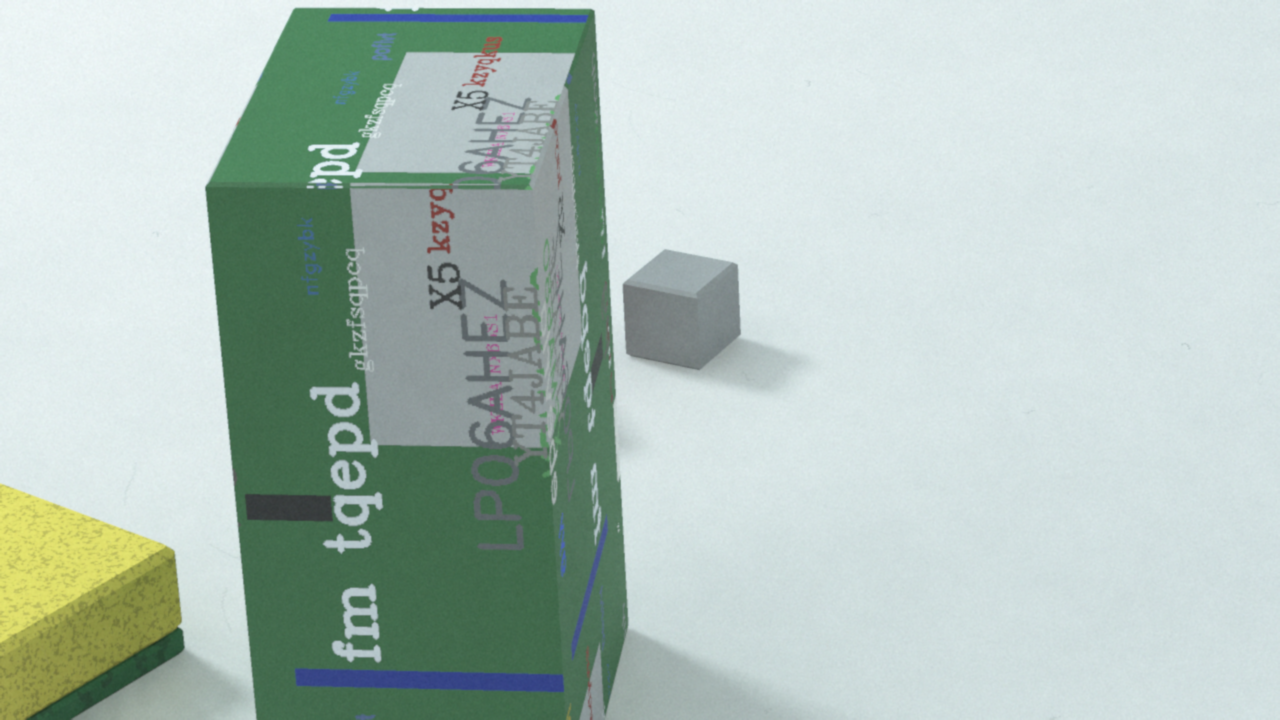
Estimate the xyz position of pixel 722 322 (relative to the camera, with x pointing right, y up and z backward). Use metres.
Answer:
(0.021, 0.010, -1.198)

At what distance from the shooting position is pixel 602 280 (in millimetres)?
1026

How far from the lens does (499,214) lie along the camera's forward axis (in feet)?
3.048

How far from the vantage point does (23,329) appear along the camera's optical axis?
1.234 meters

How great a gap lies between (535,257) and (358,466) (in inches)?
2.45

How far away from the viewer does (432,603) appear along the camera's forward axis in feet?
3.187

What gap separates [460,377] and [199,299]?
310mm

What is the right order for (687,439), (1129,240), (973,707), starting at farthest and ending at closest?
(1129,240)
(687,439)
(973,707)

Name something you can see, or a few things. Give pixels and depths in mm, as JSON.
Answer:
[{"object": "block", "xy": [681, 309], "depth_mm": 1187}]

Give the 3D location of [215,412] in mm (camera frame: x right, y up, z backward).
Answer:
(-108, -13, -1185)

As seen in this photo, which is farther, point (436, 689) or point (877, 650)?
point (877, 650)

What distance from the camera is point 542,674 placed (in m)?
0.976

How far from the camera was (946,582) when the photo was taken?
42.87 inches

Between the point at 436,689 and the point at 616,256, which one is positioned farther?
the point at 616,256

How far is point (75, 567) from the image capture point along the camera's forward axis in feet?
3.468

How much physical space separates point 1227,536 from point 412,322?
249 millimetres

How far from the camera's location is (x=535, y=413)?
948 millimetres

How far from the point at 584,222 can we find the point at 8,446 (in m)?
0.235
